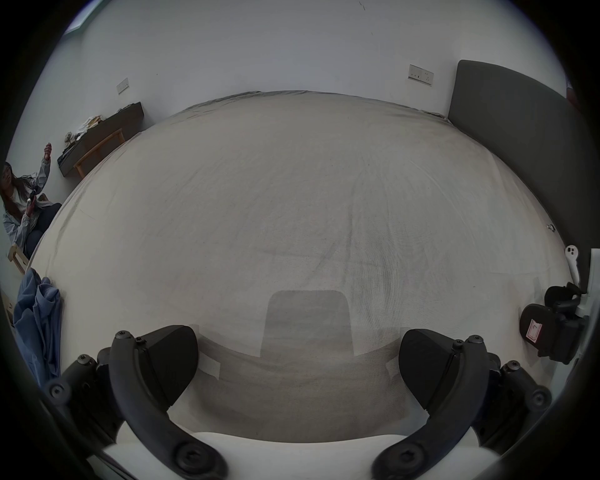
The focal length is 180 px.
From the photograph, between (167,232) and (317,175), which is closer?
(167,232)

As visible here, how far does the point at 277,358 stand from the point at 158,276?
0.102 meters

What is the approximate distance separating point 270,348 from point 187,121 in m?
0.794

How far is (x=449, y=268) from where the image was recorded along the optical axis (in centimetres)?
10.1

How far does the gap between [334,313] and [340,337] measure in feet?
0.044

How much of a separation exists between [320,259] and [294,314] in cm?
3.8

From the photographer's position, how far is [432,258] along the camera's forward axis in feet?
0.352

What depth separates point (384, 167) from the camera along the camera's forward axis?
187 mm

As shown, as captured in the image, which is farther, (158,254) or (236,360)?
(158,254)

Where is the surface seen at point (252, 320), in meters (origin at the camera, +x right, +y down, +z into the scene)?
(-0.025, 0.043, 0.087)

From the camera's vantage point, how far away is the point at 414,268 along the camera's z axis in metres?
0.103

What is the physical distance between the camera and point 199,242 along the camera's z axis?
12.1 cm

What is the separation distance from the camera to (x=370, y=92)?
764 millimetres

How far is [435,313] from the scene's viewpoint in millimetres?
83

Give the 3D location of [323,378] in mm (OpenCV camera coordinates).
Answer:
(11, 66, 68)

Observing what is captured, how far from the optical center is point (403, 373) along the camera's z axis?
0.057 m

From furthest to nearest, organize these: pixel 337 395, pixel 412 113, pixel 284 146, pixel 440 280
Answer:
pixel 412 113
pixel 284 146
pixel 440 280
pixel 337 395

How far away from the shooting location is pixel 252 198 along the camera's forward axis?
15.1 cm

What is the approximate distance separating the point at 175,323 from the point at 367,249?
0.435 ft

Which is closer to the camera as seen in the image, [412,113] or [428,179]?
[428,179]

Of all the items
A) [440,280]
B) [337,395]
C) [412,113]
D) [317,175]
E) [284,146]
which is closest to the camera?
[337,395]

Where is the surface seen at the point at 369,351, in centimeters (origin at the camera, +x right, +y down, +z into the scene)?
(3.6, 5.7, 7.5)

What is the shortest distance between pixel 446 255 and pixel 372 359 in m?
0.098
